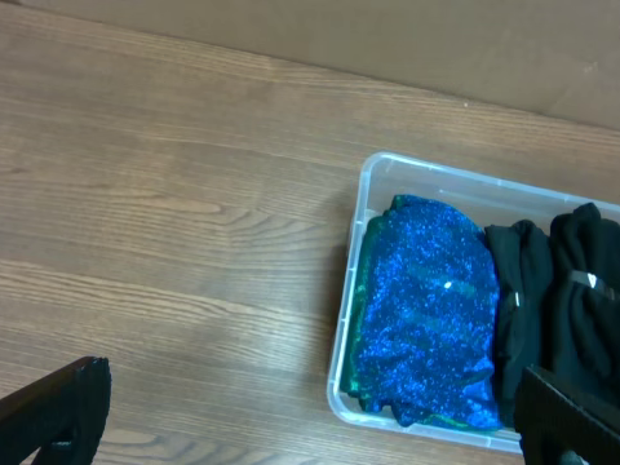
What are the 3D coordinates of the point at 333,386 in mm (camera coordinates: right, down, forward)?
(22, 141, 384)

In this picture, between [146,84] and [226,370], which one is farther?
[146,84]

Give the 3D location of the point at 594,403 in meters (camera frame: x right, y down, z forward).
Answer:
(0.050, 0.030, 0.072)

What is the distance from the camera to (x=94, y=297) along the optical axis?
51.3 cm

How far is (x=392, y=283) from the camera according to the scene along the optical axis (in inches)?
16.53

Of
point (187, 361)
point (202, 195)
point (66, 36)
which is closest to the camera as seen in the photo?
point (187, 361)

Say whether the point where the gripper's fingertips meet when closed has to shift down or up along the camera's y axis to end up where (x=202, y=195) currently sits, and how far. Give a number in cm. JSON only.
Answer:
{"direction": "up", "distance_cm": 8.4}

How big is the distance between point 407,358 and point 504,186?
0.738 feet

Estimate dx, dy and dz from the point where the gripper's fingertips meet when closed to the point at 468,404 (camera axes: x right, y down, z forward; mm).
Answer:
(151, 130, 301)

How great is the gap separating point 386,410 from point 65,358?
0.37 m

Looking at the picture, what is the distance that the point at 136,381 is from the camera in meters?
0.49

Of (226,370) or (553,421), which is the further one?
(226,370)

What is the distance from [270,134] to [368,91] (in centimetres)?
17.4

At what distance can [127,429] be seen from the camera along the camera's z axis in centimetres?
47.3

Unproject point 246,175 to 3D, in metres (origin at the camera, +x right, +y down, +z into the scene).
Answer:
(-0.089, -0.080, 0.586)

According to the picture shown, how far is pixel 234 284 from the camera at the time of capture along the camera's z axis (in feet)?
1.76

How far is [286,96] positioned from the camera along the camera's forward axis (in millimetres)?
633

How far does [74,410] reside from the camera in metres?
0.08

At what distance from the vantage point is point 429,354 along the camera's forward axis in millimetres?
403

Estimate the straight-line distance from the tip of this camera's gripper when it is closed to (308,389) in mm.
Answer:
441

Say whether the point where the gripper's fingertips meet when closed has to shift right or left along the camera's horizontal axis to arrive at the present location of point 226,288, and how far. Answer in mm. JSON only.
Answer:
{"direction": "left", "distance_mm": 105}

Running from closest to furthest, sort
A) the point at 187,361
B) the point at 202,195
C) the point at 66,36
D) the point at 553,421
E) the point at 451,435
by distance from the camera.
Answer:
the point at 553,421 → the point at 451,435 → the point at 187,361 → the point at 202,195 → the point at 66,36

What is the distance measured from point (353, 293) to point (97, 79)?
1.602 feet

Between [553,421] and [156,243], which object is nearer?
[553,421]

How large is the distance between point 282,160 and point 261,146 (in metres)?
0.04

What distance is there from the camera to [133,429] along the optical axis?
47.4 cm

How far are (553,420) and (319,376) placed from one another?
1.500 feet
